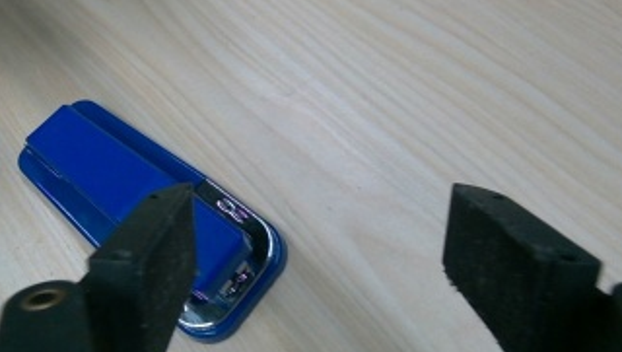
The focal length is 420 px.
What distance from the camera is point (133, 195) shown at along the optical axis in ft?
0.566

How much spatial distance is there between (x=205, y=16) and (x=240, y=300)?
16.4 cm

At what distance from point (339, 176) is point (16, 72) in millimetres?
187

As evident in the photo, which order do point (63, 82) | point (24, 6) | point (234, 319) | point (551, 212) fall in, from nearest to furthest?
point (234, 319) < point (551, 212) < point (63, 82) < point (24, 6)

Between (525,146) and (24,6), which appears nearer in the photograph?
(525,146)

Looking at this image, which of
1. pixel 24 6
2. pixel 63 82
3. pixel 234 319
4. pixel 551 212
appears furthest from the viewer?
pixel 24 6

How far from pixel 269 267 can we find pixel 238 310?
2.2 centimetres

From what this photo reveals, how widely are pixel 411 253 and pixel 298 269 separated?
0.051 metres

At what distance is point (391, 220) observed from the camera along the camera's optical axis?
19.7 cm

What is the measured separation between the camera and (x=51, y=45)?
0.233 meters

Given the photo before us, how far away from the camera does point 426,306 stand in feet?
0.597

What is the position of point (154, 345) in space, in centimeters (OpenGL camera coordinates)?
(-2.8, -3.1, -7.4)

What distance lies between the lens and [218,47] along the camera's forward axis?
234 millimetres

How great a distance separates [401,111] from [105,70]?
0.161 meters

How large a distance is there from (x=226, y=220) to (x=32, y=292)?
0.345ft

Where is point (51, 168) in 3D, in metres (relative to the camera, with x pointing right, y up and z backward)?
(-0.116, 0.004, -0.182)

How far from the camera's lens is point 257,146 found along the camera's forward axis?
210mm

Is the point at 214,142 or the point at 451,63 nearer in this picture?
the point at 214,142

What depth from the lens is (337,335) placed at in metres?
0.176

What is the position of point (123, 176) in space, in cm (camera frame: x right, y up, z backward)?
(-8.0, 0.0, -17.6)

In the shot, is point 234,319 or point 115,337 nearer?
point 115,337

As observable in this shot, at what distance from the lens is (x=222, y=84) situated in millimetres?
224

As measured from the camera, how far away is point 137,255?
70 mm
